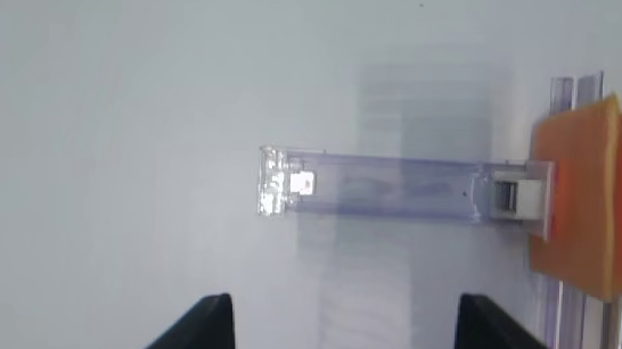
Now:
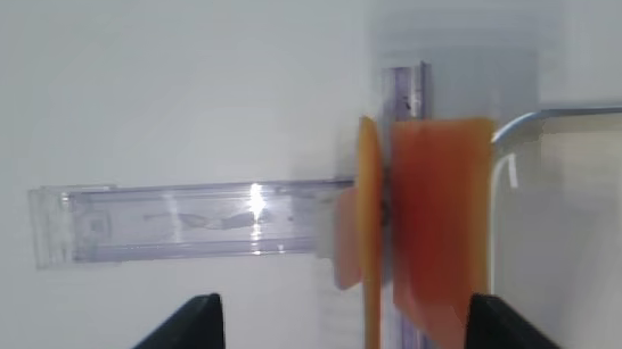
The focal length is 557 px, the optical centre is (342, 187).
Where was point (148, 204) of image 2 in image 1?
[350, 169]
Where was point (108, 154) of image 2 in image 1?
[324, 125]
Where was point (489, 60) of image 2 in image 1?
out of view
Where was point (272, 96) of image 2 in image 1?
[462, 92]
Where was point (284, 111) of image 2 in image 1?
[470, 105]
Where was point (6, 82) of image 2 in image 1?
[249, 59]
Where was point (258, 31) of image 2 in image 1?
[458, 40]
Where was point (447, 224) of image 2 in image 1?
out of view
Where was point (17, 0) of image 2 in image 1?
out of view
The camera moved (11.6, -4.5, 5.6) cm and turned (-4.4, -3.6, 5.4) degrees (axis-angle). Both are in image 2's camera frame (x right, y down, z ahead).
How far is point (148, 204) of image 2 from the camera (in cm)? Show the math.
Same point in image 1: (350, 169)
Lens distortion: small
With the camera's turn undone = (350, 169) rotated by (4.4, 3.6, -5.4) degrees = (381, 124)
Shift in x = 381 - 148 = 233 px
Pixels from centre = 381 - 342 = 39 px
Depth = (focal length * move right - pixels from centre * move ahead) / shift = (557 * 11.6 - 39 * 5.6) / 233 = (6461.2 - 218.4) / 233 = 6242.8 / 233 = 26.8 cm
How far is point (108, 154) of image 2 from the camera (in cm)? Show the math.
Same point in image 1: (324, 125)
Lens distortion: small
With the camera's turn undone = (324, 125) rotated by (4.4, 3.6, -5.4) degrees = (351, 82)
Shift in x = 351 - 108 = 243 px
Pixels from centre = 351 - 342 = 9 px
Depth = (focal length * move right - pixels from centre * move ahead) / shift = (557 * 11.6 - 9 * 5.6) / 243 = (6461.2 - 50.4) / 243 = 6410.8 / 243 = 26.4 cm
